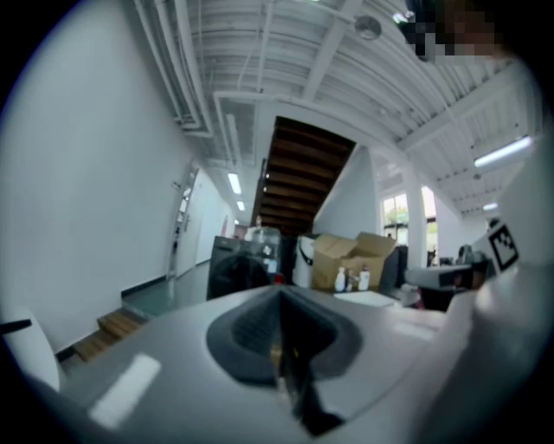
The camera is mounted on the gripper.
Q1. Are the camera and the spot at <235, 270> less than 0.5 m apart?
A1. No

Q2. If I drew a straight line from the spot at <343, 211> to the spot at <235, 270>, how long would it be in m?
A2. 1.90

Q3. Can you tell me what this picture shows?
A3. It is a fisheye view over a pale grey surface in a white, industrial-looking room, with a cardboard box, some small bottles, a dark staircase overhead and exposed pipes along the ceiling.

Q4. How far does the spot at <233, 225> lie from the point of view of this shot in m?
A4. 4.80

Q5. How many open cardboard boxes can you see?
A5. There is one open cardboard box.

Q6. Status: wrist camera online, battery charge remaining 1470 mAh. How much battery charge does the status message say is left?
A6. The status message says 1470 mAh of charge is left.

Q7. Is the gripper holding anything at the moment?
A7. No, the gripper doesn't appear to be holding anything.

